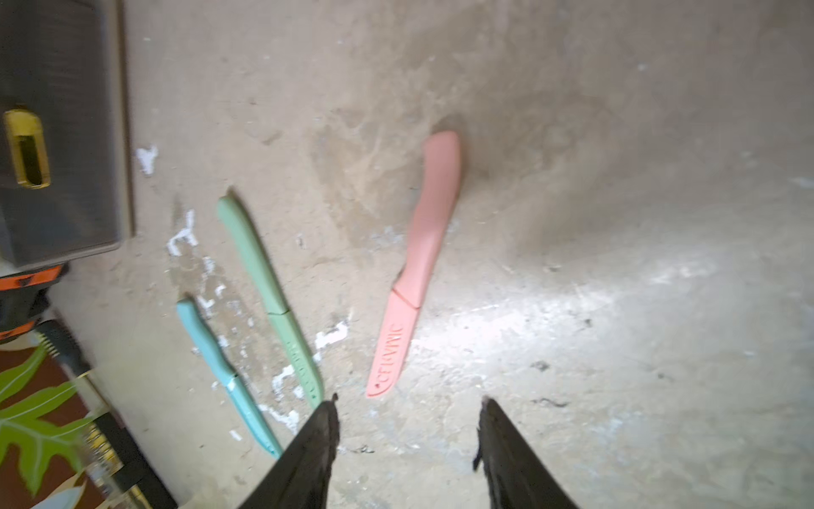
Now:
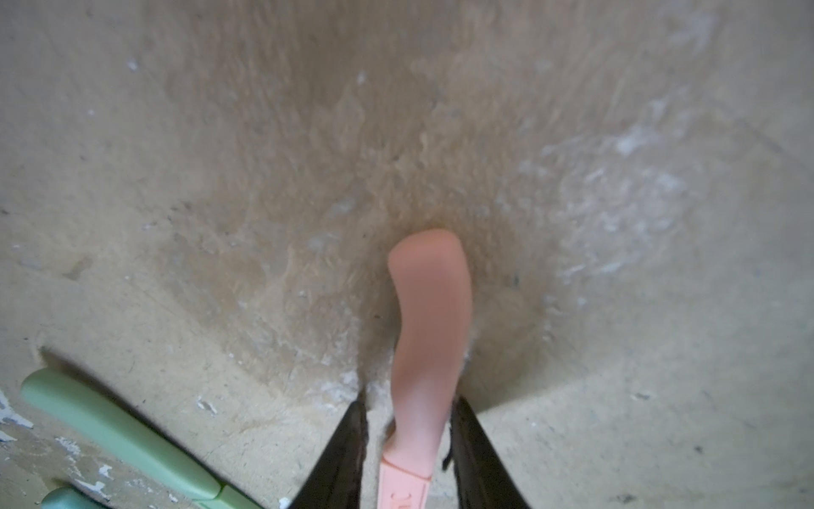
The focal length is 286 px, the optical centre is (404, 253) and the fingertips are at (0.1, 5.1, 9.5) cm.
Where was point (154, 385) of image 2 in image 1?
[278, 222]
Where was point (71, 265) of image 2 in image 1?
[269, 136]
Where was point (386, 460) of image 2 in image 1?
[394, 288]
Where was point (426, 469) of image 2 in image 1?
[417, 299]
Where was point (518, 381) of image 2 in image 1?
[480, 246]
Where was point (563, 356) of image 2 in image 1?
[506, 231]
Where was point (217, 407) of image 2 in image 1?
[306, 243]
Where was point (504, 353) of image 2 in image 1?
[475, 225]
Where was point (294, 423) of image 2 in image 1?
[347, 263]
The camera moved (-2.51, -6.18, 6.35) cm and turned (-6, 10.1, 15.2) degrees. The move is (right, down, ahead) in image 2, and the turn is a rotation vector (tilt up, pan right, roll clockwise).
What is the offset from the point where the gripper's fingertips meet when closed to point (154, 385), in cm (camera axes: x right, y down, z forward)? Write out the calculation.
In image 1: (278, 222)
Lens distortion: small, but non-square pixels can throw off triangulation
Estimated depth ≈ 11.6 cm
Right of the camera ≈ -10.2 cm
Down from the camera ≈ 5.0 cm
Offset = (right, down, depth) - fingertips = (-10.2, 5.0, 11.6) - (0.1, 5.1, 9.5) = (-10.3, -0.1, 2.1) cm
If I closed now, would that point be between the fingertips? no
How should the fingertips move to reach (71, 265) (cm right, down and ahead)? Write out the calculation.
In image 1: (269, 136)
Lens distortion: small, but non-square pixels can throw off triangulation
Estimated depth ≈ 9.2 cm
Right of the camera = (x - centre x) × depth / focal length = (71 - 404) × 9.2 / 286 = -10.7 cm
Down from the camera = (y - centre y) × depth / focal length = (265 - 253) × 9.2 / 286 = 0.4 cm
Offset = (right, down, depth) - fingertips = (-10.7, 0.4, 9.2) - (0.1, 5.1, 9.5) = (-10.8, -4.7, -0.3) cm
If I closed now, would that point be between the fingertips? no
